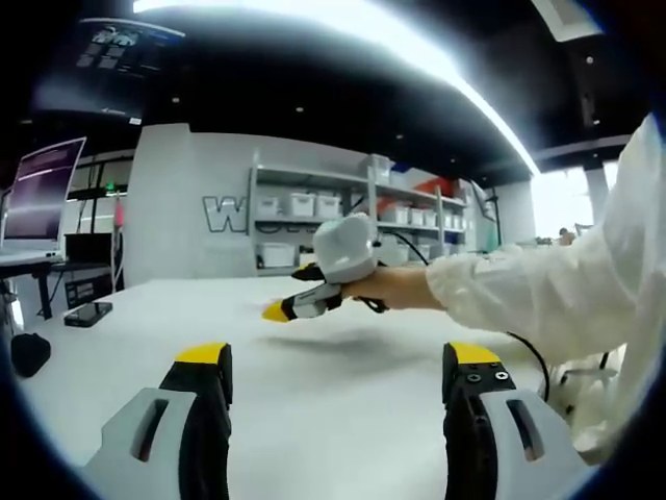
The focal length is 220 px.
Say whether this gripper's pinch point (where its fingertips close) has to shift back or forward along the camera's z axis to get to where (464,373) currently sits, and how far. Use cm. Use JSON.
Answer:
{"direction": "back", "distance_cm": 5.4}

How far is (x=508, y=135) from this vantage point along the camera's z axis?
221.9 centimetres

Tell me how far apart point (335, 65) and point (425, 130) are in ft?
5.853

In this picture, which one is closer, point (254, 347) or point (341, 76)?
point (254, 347)

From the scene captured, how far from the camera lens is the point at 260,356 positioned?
0.786 feet

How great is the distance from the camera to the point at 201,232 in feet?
7.665

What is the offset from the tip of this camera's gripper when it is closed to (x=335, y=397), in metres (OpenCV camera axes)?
(0.002, 0.079, 0.039)

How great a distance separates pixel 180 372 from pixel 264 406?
0.106 m

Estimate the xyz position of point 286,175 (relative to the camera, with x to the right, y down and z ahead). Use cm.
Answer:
(-58.3, -86.8, 246.4)

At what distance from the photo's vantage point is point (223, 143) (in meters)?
2.467

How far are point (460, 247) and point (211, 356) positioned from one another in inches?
178.93

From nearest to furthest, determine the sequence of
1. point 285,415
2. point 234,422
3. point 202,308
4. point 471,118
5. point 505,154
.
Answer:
point 234,422
point 285,415
point 202,308
point 471,118
point 505,154

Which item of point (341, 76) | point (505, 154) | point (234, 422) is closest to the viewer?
point (234, 422)

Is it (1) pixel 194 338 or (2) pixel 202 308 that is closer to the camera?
(1) pixel 194 338

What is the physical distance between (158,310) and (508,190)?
19.847ft

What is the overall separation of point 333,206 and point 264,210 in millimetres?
785

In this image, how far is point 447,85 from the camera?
71.78 inches

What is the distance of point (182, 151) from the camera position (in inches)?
84.63

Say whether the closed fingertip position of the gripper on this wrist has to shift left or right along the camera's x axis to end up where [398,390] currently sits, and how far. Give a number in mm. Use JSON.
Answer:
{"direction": "right", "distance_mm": 59}

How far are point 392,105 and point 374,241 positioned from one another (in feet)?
9.220

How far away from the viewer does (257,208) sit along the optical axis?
2.296 meters

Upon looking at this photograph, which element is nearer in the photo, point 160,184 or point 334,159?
point 160,184

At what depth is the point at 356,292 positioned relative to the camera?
27.0cm

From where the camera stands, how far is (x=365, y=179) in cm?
279.3

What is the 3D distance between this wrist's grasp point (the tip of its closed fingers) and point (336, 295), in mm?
144

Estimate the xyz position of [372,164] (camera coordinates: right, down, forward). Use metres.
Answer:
(0.511, -1.222, 2.986)

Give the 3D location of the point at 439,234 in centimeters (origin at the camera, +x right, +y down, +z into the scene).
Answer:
(175.9, -24.9, 348.5)
